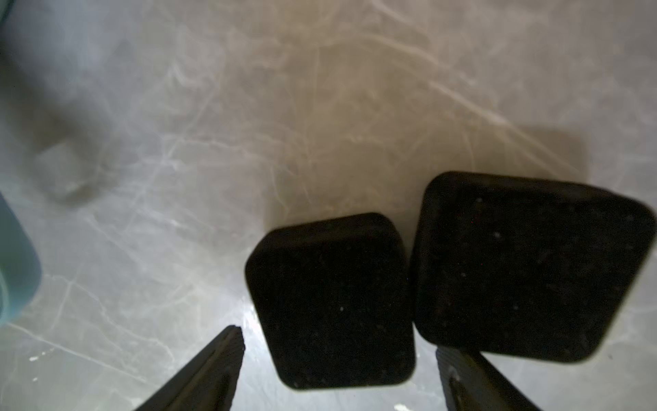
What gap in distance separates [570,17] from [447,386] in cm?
11.9

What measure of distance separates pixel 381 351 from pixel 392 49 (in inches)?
3.70

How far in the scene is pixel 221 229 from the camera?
9.7cm

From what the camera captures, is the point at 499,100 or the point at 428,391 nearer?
the point at 499,100

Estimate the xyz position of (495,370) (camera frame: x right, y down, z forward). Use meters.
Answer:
(0.049, 0.046, 0.070)

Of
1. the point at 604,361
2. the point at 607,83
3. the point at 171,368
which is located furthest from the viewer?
the point at 171,368

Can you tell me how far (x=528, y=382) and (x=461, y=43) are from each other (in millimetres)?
140

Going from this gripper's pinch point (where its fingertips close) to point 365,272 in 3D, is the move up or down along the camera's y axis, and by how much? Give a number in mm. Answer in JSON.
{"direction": "up", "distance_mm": 31}

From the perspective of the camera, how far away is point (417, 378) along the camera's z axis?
4.47 inches

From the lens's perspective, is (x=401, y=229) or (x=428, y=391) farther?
(x=428, y=391)

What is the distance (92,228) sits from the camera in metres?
0.10

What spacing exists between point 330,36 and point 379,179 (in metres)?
0.05

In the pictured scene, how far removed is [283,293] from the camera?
7.7cm

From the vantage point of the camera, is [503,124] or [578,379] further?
[578,379]

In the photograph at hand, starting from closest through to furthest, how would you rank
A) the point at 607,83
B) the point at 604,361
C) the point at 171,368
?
1. the point at 607,83
2. the point at 604,361
3. the point at 171,368

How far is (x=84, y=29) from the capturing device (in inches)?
3.06

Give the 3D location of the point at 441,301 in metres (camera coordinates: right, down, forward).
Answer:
(0.033, 0.028, 0.073)

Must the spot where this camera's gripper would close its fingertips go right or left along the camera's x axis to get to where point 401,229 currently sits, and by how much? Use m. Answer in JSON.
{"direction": "right", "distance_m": 0.025}

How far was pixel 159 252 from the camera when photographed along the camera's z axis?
0.10 metres

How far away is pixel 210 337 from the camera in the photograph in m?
0.12

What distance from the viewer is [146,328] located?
0.389ft

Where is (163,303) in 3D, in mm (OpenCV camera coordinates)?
(-83, 44, 112)

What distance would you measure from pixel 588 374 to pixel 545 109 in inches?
4.51

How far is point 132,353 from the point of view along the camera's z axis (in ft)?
0.41

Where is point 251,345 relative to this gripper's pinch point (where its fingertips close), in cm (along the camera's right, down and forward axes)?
(-4.2, 1.4, 2.0)

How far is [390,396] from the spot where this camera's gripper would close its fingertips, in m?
0.06
